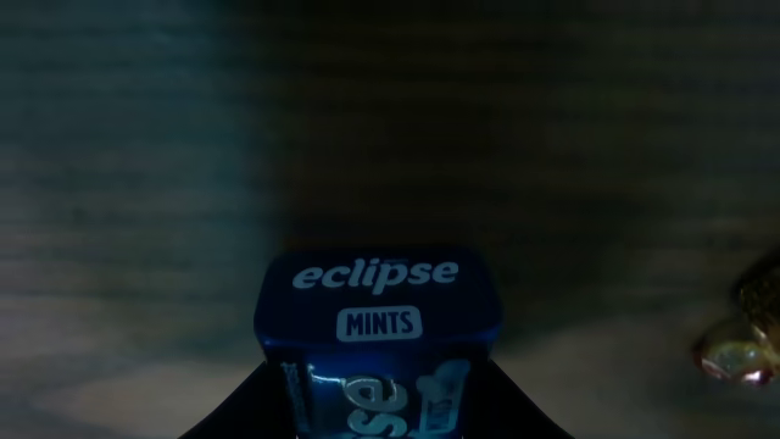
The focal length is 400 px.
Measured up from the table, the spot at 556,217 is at 0 centimeters.
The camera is 6 centimeters above the table.
